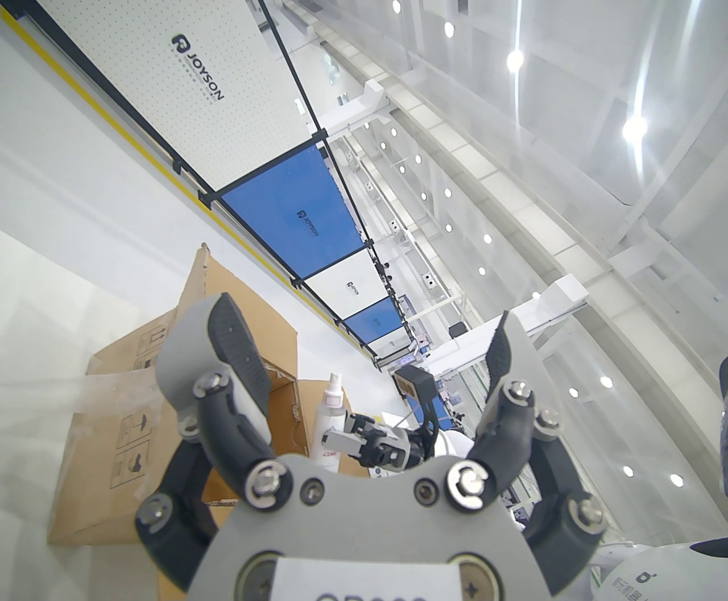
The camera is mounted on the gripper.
1. Which of the box at pixel (148, 364) and the point at (175, 255) is at the greater distance from the camera?
The point at (175, 255)
2. Is it the case that the point at (127, 273) is closer to the camera than the point at (222, 256)?
Yes
3. Camera distance of the point at (336, 295), in m?
3.90 m
4. Now find how far the box at pixel (148, 364) is from the point at (290, 261). (in m)
2.90 m
5. Between the point at (336, 295) and the point at (175, 255), what's the distance, in m?
2.45 m
